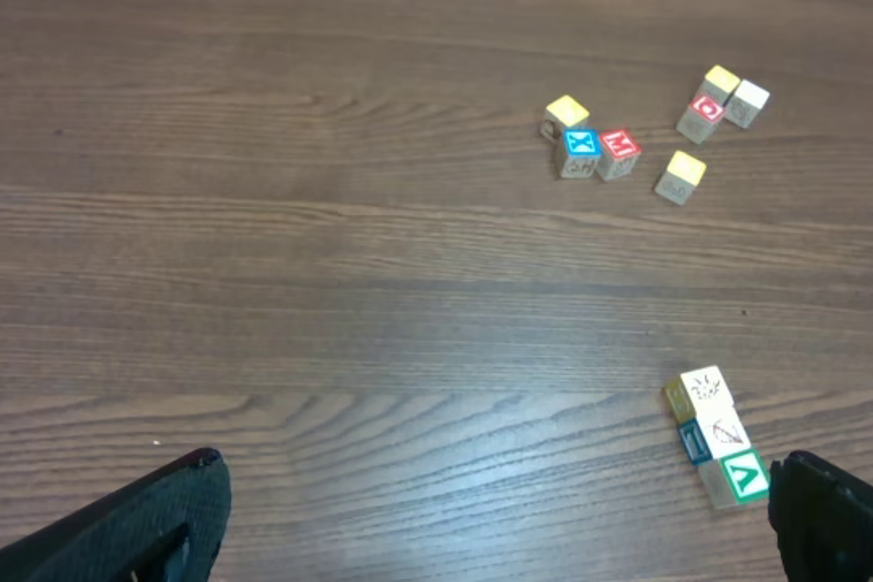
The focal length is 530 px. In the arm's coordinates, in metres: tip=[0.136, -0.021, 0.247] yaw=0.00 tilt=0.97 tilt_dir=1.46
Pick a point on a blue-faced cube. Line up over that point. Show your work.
Blue-faced cube: pixel (577, 156)
Going straight down, the gripper lands at: (424, 547)
Offset right in the picture ≈ 0.108 m
Offset up in the picture ≈ 0.306 m
Picture right, in the arm's axes = (cos(yaw), sin(yaw)) = (cos(0.00), sin(0.00)) = (1.000, 0.000)
Picture up, in the arm's axes = (-sin(yaw), cos(yaw)) = (0.000, 1.000)
Move = offset right × picture right + offset up × picture up = 0.108 × (1.000, 0.000) + 0.306 × (0.000, 1.000) = (0.108, 0.306) m
New position = tip + move = (0.136, -0.021) + (0.108, 0.306) = (0.244, 0.285) m
Length of the move = √(0.108² + 0.306²) = 0.324 m
Already lined up (within 0.02 m)? 0.324 ≥ 0.02, so no
